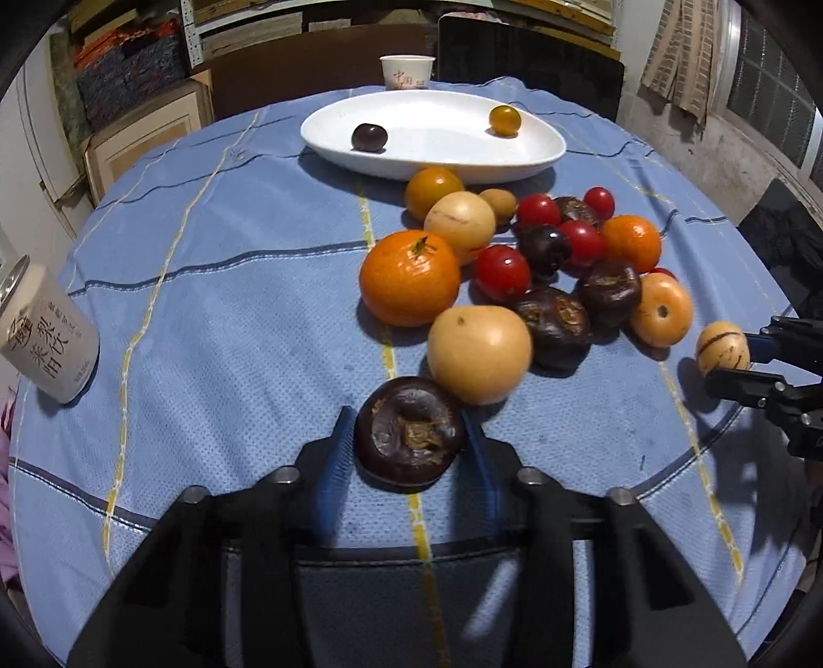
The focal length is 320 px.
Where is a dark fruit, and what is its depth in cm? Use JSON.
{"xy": [410, 432], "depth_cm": 10.5}
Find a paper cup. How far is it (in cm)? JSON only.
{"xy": [404, 73], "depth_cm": 29.6}
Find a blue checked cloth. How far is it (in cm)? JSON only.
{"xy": [244, 353], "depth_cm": 14.2}
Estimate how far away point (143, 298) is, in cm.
16.3
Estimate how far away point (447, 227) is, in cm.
14.5
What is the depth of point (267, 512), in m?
0.062
